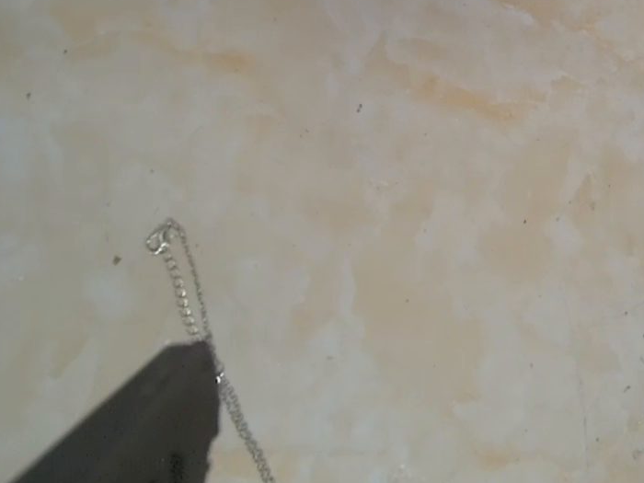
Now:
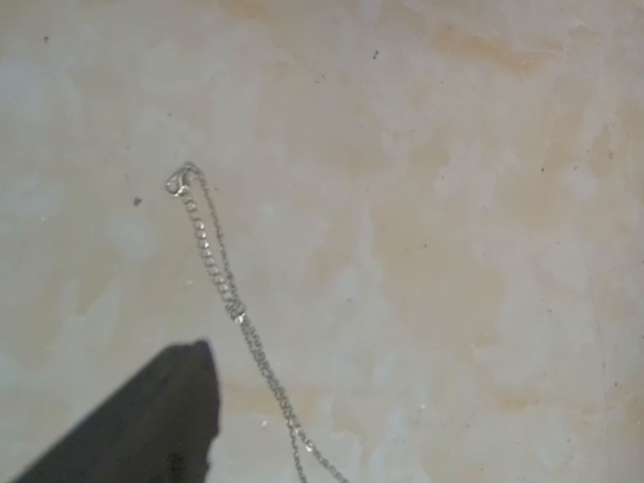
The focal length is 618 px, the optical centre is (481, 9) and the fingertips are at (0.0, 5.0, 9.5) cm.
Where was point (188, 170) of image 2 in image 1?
[169, 226]
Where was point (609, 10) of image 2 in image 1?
[591, 61]
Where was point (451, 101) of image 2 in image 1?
[434, 154]
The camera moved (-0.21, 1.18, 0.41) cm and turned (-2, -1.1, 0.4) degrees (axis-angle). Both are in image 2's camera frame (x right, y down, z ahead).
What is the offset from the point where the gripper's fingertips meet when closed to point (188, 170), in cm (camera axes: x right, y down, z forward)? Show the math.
In image 1: (169, 226)
Lens distortion: small, but non-square pixels can throw off triangulation
Depth ≈ 22.1 cm
Right of the camera ≈ -10.5 cm
Down from the camera ≈ 5.4 cm
From the fingertips = (right, down, depth) − fingertips = (-10.5, 5.4, 22.1) − (0.0, 5.0, 9.5) = (-10.5, 0.4, 12.6) cm
Between the fingers? no
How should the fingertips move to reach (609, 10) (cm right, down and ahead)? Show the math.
In image 1: (591, 61)
Lens distortion: small, but non-square pixels can throw off triangulation
Depth ≈ 28.6 cm
Right of the camera = (x − centre x) × depth ÷ focal length = (609 − 481) × 28.6 ÷ 618 = 5.9 cm
Down from the camera = (y − centre y) × depth ÷ focal length = (10 − 9) × 28.6 ÷ 618 = 0.0 cm
From the fingertips = (right, down, depth) − fingertips = (5.9, 0.0, 28.6) − (0.0, 5.0, 9.5) = (5.9, -5.0, 19.1) cm
Between the fingers? no
